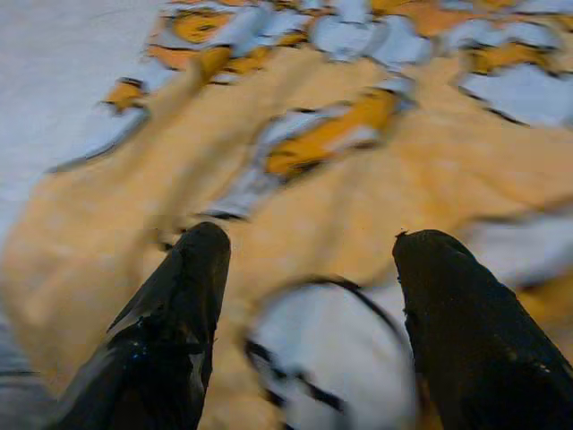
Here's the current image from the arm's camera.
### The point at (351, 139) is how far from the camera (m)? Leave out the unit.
0.292

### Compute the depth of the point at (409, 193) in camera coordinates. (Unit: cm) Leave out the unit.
24.8

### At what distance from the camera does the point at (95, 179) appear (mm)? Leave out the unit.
287

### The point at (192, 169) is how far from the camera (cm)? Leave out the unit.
28.1

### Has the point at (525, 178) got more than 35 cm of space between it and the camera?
no

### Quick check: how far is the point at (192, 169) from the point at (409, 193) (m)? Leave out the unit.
0.162

